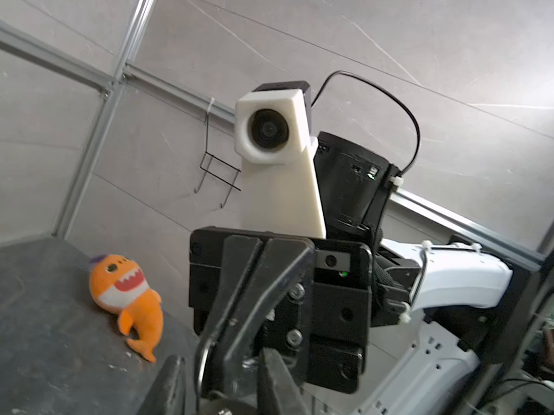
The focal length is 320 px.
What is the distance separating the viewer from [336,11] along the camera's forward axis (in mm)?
736

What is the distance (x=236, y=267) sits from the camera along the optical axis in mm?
146

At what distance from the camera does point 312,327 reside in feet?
0.594

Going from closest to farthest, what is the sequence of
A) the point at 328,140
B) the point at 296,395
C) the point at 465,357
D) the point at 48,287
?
the point at 296,395 → the point at 328,140 → the point at 465,357 → the point at 48,287

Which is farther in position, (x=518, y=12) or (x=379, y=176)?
(x=518, y=12)

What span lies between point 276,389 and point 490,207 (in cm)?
76.8

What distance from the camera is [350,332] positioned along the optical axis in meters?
0.179

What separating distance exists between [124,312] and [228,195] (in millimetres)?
339

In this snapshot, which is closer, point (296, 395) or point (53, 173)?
point (296, 395)

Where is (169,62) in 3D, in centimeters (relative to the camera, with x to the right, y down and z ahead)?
(-28.2, -35.3, 78.9)

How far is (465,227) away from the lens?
718 millimetres

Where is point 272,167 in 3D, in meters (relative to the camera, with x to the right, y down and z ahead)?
(-0.004, -0.020, 0.175)

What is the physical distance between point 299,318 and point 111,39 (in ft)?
2.744

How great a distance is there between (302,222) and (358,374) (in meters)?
0.075

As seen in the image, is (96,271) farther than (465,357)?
Yes

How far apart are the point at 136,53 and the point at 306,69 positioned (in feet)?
1.475

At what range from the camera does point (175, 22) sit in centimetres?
78.1

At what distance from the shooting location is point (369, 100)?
740 mm

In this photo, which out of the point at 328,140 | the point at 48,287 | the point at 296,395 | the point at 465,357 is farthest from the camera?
the point at 48,287

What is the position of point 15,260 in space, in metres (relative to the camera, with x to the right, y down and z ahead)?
(-0.568, 0.109, 0.622)

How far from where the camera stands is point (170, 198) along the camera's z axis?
0.816 meters

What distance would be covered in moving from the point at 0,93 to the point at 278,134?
65.9cm

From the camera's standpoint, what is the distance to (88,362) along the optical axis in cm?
51.7
